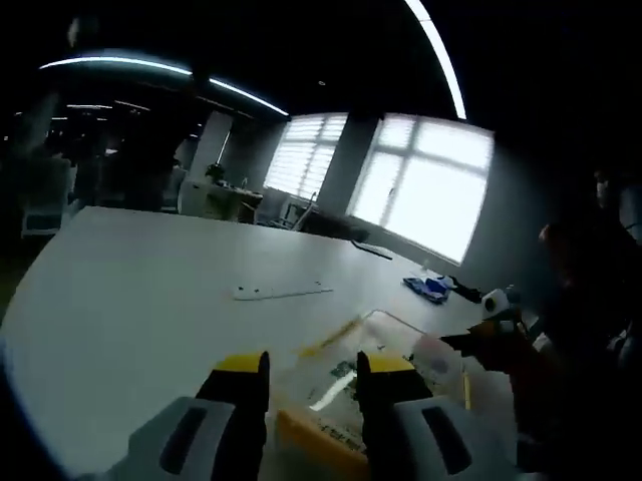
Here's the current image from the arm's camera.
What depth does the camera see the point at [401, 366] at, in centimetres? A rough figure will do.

Estimated at 8 cm.

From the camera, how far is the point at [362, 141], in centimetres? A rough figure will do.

Somewhere near 286 cm.

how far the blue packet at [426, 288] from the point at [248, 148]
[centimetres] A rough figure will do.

About 565 cm, straight-line.

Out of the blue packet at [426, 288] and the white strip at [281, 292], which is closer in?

The white strip is closer.

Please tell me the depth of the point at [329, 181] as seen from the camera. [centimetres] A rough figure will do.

It's roughly 326 cm from the lens.

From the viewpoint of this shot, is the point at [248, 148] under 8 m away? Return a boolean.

True

